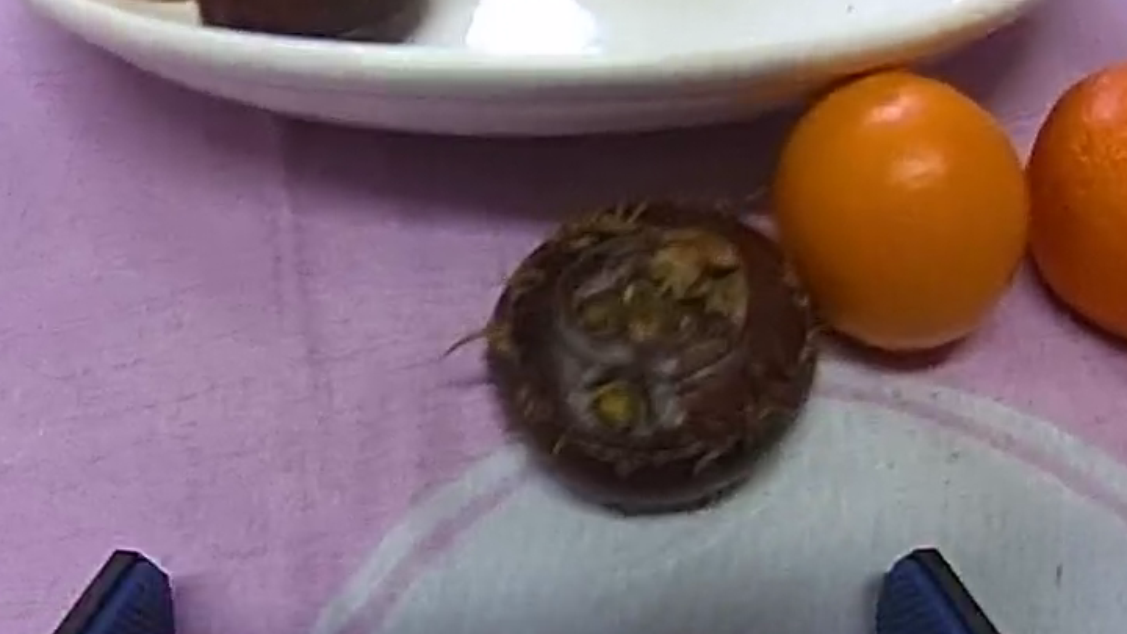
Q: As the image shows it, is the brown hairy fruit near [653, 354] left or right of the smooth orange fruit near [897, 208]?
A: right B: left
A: B
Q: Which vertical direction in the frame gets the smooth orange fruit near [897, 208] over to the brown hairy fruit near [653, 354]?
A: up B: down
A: B
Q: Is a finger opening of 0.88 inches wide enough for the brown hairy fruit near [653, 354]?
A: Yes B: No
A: B
